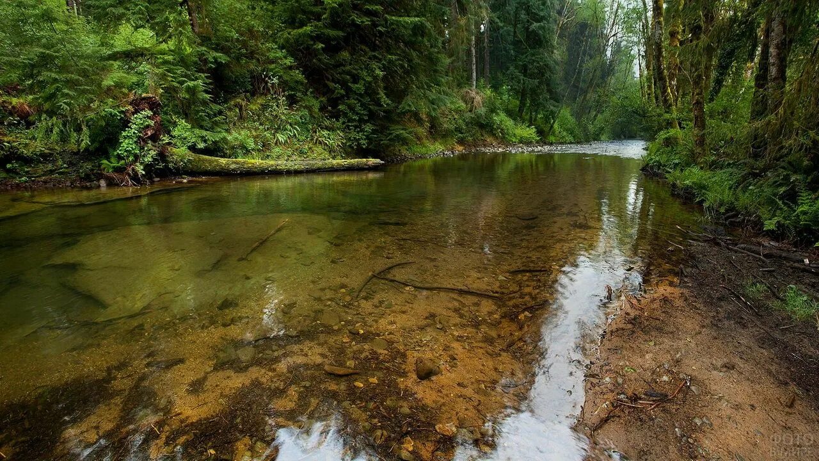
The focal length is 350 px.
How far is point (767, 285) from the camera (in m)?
3.332
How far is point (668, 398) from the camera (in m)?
2.160
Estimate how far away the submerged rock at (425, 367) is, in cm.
243.8
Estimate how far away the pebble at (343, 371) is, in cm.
240.4
